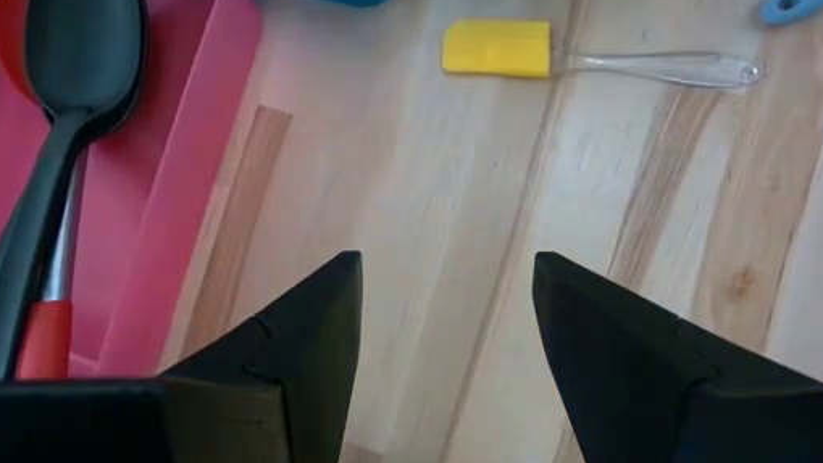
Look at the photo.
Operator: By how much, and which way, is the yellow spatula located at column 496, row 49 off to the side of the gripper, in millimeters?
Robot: 42mm right, more or less.
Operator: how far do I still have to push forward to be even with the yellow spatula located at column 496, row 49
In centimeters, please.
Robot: 20.5cm in the pointing direction.
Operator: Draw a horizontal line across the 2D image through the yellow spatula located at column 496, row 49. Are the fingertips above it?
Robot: No.
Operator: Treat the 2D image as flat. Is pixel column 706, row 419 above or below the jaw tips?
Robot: In the 2D image, pixel column 706, row 419 is below the jaw tips.
